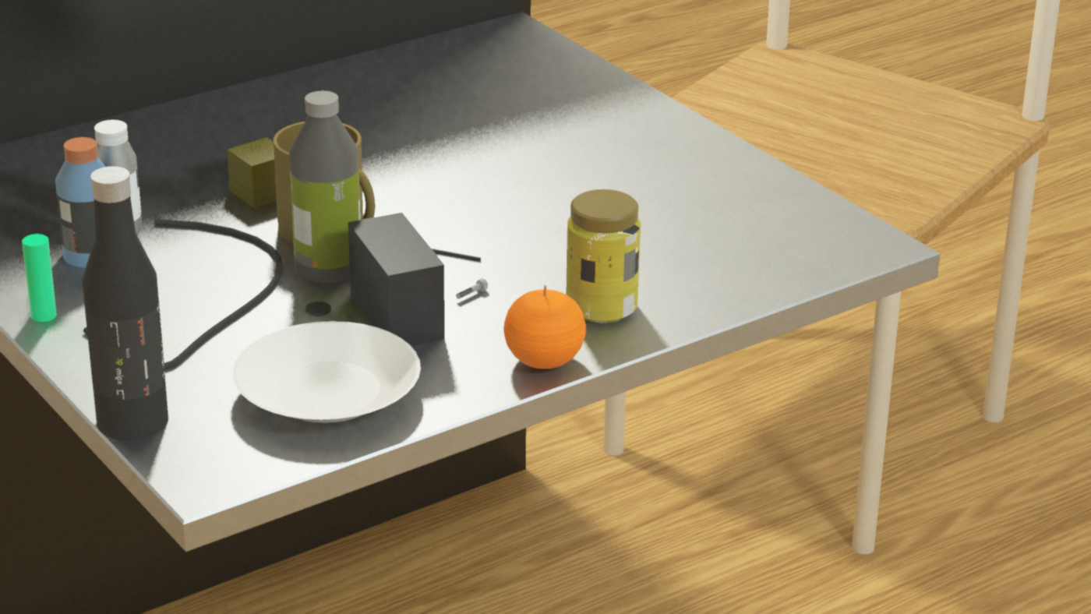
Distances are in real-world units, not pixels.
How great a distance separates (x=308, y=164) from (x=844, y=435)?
49.47 inches

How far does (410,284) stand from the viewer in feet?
6.537

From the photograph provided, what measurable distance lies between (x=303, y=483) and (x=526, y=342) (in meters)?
0.242

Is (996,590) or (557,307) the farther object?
(996,590)

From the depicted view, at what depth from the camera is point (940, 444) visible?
3.093 meters

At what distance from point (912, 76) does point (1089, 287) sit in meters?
0.796

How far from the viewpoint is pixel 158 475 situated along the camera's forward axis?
6.042ft

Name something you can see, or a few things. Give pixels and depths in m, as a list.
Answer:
- bottle [123,318]: 1.828 m

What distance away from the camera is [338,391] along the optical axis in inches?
76.72

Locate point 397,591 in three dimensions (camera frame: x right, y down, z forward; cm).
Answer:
(-18.1, 35.0, 279.2)

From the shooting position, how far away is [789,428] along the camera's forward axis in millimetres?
3122

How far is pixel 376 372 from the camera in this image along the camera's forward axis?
77.71 inches

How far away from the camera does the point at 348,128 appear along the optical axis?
86.33 inches

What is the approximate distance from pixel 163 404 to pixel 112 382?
5.3 cm

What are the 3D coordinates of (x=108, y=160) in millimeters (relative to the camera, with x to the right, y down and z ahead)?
(-413, -138, 2152)

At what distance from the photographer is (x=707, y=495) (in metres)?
2.981

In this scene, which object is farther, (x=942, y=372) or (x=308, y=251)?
(x=942, y=372)
